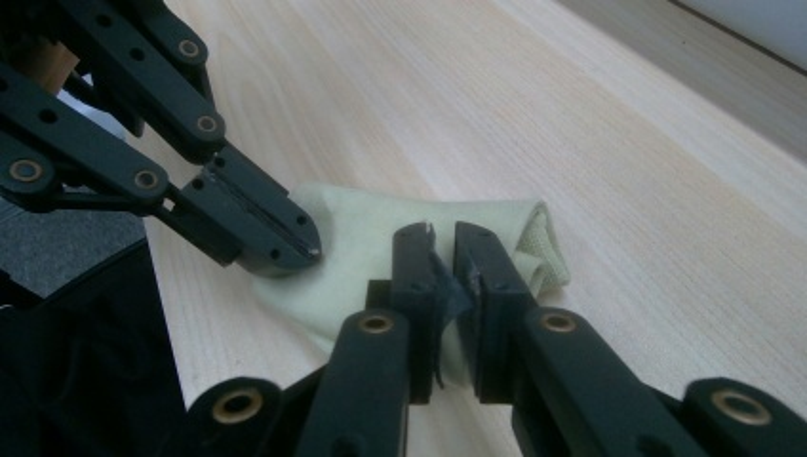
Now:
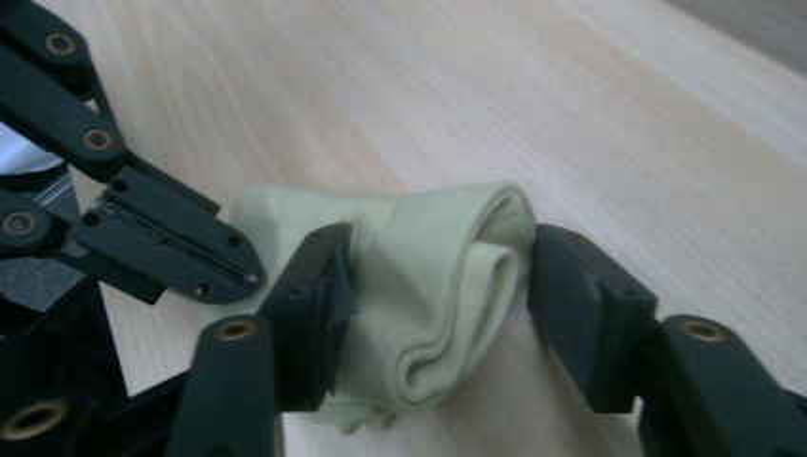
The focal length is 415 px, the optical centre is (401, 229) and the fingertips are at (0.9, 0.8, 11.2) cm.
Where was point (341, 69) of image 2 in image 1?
[386, 96]
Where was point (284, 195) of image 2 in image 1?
[339, 190]
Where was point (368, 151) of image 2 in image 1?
[405, 166]
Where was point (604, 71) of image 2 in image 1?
[610, 120]
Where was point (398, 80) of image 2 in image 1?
[436, 110]
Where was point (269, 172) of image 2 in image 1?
[316, 175]
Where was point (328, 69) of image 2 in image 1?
[374, 95]
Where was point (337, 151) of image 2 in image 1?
[379, 163]
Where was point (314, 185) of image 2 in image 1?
[357, 190]
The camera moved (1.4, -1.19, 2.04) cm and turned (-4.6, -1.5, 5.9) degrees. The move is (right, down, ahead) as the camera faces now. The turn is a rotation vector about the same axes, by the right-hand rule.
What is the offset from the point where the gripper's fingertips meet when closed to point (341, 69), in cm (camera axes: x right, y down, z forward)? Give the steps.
In image 1: (386, 96)
Lens distortion: small
Corrected for the turn = (386, 96) rotated by (4.6, 1.5, -5.9) degrees = (381, 60)
Shift in x = 381 - 341 = 40 px
Pixels from centre = 381 - 401 = -20 px
Depth = (focal length * move right - pixels from centre * move ahead) / shift = (415 * 1.4 - (-20) * 2.04) / 40 = (581 - (-40.8)) / 40 = 621.8 / 40 = 15.5 cm
Right of the camera = (x - centre x) * depth / focal length = (341 - 401) * 15.5 / 415 = -2.2 cm
Down from the camera = (y - centre y) * depth / focal length = (69 - 229) * 15.5 / 415 = -6.0 cm
From the fingertips = (right, down, depth) - fingertips = (-2.2, -6.0, 15.5) - (0.9, 0.8, 11.2) = (-3.1, -6.8, 4.3) cm
Between the fingers? no
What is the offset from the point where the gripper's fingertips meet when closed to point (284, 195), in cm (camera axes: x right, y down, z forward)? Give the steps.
In image 1: (339, 190)
Lens distortion: small
Corrected for the turn = (339, 190) rotated by (4.6, 1.5, -5.9) degrees = (344, 162)
Shift in x = 344 - 284 = 60 px
Pixels from centre = 344 - 401 = -57 px
Depth = (focal length * move right - pixels from centre * move ahead) / shift = (415 * 1.4 - (-57) * 2.04) / 60 = (581 - (-116.28)) / 60 = 697.28 / 60 = 11.6 cm
Right of the camera = (x - centre x) * depth / focal length = (284 - 401) * 11.6 / 415 = -3.3 cm
Down from the camera = (y - centre y) * depth / focal length = (195 - 229) * 11.6 / 415 = -1.0 cm
From the fingertips = (right, down, depth) - fingertips = (-3.3, -1.0, 11.6) - (0.9, 0.8, 11.2) = (-4.2, -1.8, 0.4) cm
Between the fingers? maybe
